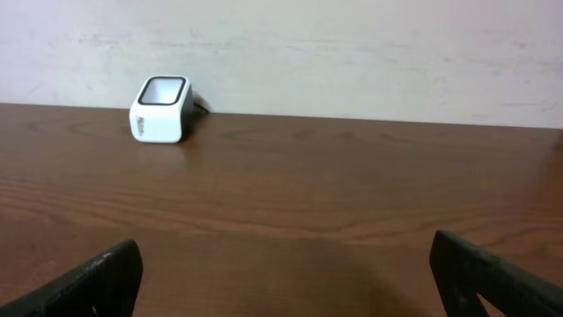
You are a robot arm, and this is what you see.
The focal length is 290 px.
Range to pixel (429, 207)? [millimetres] 365
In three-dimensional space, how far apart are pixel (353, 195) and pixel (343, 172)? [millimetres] 56
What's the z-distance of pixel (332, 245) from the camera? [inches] 12.2
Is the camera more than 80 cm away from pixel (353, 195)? No.
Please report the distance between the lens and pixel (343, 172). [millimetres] 431
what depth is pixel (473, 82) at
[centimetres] 54.3
